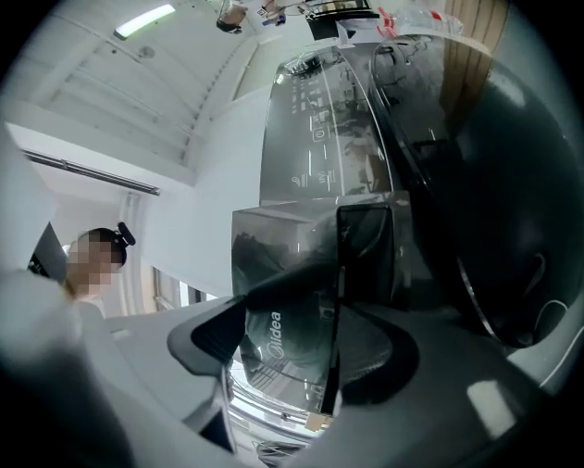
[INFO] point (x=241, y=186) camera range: 1.1 m
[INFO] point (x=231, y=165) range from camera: 1.2 m
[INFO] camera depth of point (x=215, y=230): 1.2 m
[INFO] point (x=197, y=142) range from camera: 1.4 m
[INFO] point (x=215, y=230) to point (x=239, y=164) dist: 0.7 m
